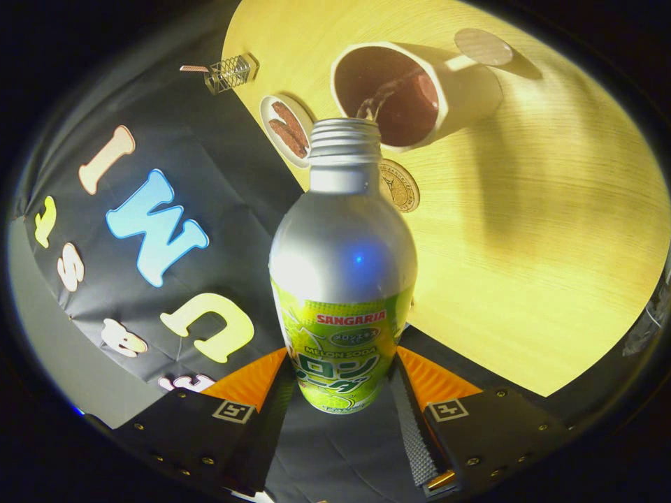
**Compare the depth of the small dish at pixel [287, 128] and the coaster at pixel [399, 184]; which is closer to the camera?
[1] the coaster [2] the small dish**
1

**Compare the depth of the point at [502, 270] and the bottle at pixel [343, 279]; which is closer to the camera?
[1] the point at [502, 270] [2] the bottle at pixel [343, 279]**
2

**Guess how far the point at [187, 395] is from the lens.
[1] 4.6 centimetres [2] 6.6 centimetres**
2

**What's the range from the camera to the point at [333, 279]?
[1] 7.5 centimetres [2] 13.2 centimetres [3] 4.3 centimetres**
1

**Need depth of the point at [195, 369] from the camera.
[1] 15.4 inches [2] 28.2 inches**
2

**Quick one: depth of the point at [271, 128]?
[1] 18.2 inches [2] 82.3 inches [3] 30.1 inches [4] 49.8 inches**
1

